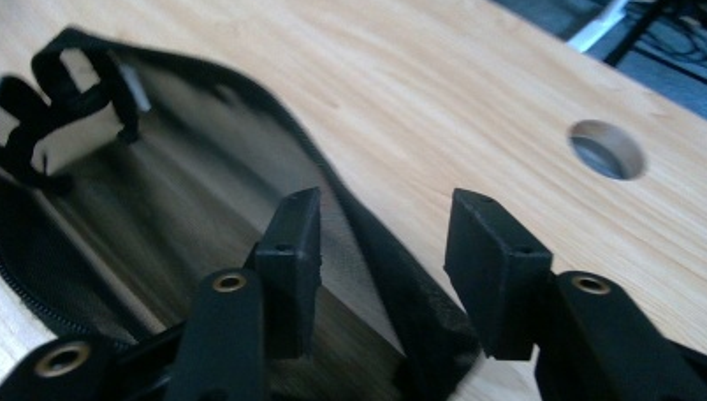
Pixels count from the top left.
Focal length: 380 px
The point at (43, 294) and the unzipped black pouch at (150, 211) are 5.3 cm apart.
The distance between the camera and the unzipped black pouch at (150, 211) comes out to 18.4 cm.
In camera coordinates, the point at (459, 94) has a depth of 25.7 cm.
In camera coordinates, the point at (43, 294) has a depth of 15.6 cm.
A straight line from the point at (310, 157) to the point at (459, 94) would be 11.6 cm long.
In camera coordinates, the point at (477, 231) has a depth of 8.5 cm.
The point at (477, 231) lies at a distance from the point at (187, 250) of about 14.0 cm.
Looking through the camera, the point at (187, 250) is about 17.6 cm away.
